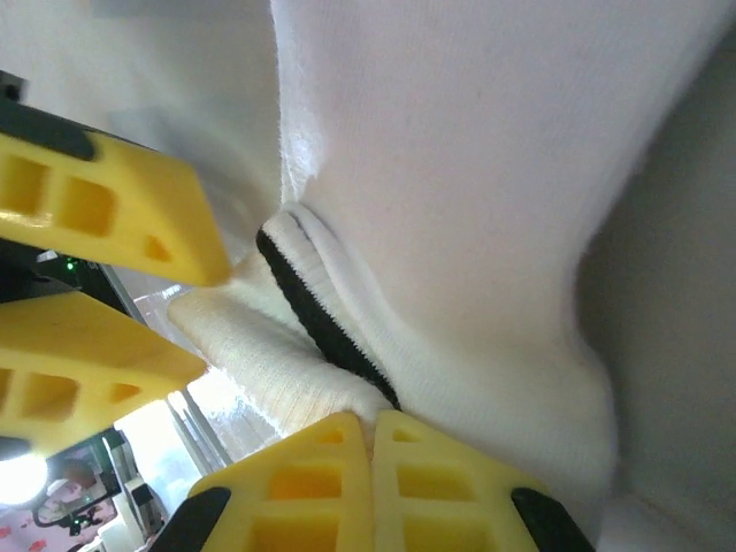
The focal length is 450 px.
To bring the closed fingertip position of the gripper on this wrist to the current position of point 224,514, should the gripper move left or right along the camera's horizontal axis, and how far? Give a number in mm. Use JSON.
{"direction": "left", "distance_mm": 19}

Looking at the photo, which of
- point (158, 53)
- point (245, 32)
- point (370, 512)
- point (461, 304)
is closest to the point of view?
point (370, 512)

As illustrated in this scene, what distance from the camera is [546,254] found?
0.224 feet

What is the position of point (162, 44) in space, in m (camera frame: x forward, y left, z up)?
(0.152, 0.069, 0.079)

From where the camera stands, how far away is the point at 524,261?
0.231 ft

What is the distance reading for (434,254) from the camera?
8.2 cm

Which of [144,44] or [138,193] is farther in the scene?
[144,44]

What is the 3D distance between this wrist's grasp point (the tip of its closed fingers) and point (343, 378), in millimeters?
14

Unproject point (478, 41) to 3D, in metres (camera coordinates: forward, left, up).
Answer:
(0.067, -0.017, 0.035)

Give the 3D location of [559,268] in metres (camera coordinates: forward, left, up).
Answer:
(0.068, -0.029, 0.001)

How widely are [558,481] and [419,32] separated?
0.249 ft

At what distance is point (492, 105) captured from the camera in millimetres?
69

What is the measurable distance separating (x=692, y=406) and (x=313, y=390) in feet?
0.215

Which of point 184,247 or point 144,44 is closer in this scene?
point 184,247

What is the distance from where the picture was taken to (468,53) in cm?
6.9

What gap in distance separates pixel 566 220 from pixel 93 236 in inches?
3.58

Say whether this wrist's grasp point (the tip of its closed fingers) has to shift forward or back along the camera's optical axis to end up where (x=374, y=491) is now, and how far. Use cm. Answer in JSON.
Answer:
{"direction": "back", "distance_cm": 3.1}

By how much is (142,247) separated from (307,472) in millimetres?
59

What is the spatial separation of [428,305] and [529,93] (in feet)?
0.128

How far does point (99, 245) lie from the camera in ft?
0.309

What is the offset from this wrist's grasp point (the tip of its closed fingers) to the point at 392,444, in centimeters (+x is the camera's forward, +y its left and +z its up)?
(-1.8, -0.3, 0.5)

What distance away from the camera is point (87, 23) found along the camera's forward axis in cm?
20.3

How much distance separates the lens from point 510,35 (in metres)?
0.063

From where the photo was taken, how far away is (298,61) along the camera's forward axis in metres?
0.093

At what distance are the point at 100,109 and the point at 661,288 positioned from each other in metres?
0.265

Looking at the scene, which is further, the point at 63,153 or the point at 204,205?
the point at 204,205

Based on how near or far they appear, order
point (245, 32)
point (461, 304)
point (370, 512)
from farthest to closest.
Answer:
1. point (245, 32)
2. point (461, 304)
3. point (370, 512)
